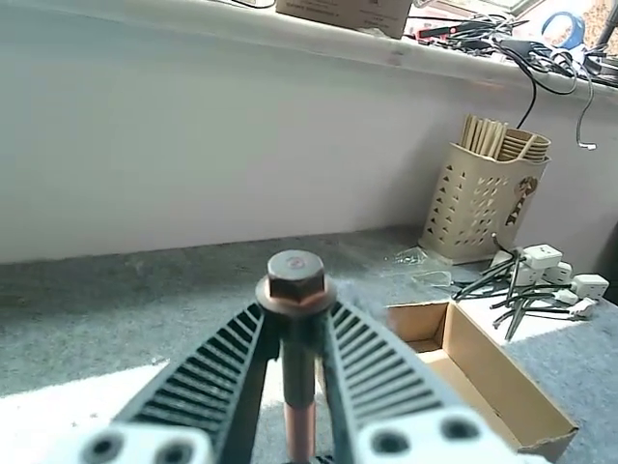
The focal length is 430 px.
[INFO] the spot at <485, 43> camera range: 65.9 centimeters.
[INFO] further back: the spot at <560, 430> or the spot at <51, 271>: The spot at <51, 271>.
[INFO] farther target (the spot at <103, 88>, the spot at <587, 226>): The spot at <587, 226>.
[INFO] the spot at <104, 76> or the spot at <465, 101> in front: The spot at <104, 76>.
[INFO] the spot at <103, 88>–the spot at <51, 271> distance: 19.0 centimeters.
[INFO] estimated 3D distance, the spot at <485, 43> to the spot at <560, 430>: 55.1 centimeters.
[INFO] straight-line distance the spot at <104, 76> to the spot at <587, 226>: 102.0 centimeters.
